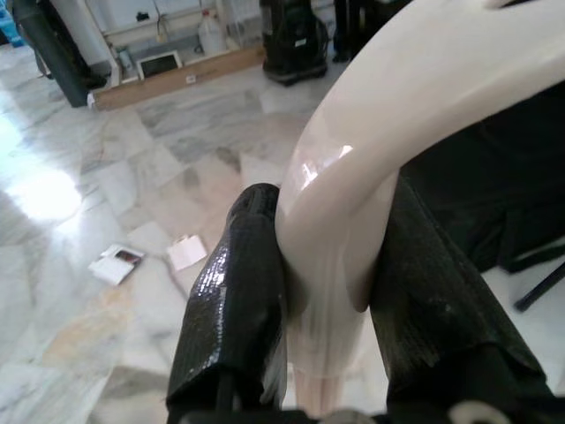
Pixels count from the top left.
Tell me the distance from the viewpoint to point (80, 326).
I'd say 95.0 centimetres.
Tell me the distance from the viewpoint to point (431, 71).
I'd say 7.9 centimetres.
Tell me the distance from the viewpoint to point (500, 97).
I'd say 7.4 centimetres.
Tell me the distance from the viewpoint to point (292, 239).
I'd say 6.5 centimetres.
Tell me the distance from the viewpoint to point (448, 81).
I'd say 7.7 centimetres.
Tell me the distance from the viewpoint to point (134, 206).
I'd say 128.6 centimetres.
